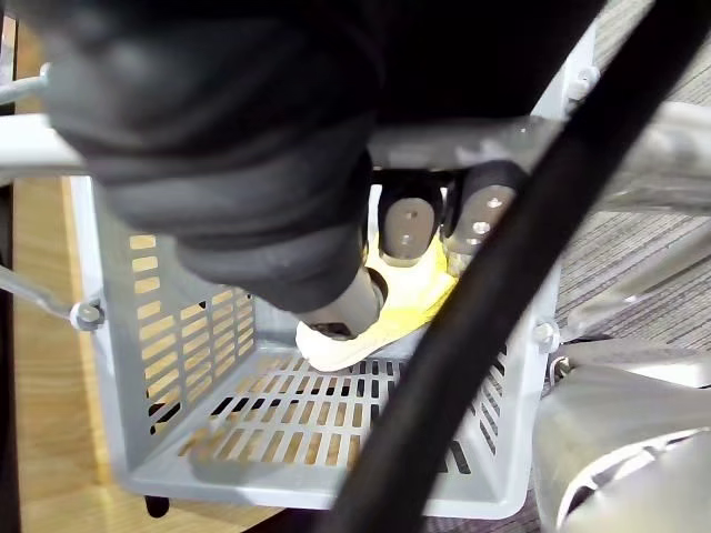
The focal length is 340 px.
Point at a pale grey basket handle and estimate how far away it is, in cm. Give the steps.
Pixel: (23, 141)
Endpoints: (36, 114), (42, 175)
Size in the image = √((42 - 36)² + (175 - 114)²) = 61 px
True size ≈ 1.6 cm
Distance from the camera = focal length · true size / size in the image = 340 · 1.6 / 61 = 8.9 cm
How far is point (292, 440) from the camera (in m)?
0.28
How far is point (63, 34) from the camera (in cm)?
4.0
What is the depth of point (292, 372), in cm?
37.4
